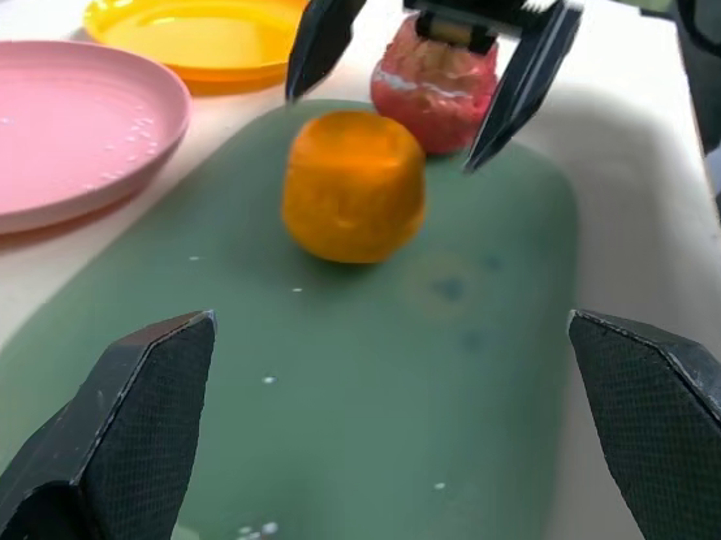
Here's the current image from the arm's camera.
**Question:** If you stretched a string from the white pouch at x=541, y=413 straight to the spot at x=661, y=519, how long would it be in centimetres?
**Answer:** The camera can't see the white pouch from here.

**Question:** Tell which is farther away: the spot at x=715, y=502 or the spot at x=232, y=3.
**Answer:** The spot at x=232, y=3 lies farther out.

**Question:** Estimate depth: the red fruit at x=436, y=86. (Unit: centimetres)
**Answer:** 28.4 centimeters, roughly.

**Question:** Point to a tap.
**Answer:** I can't tell, because I don't see any tap.

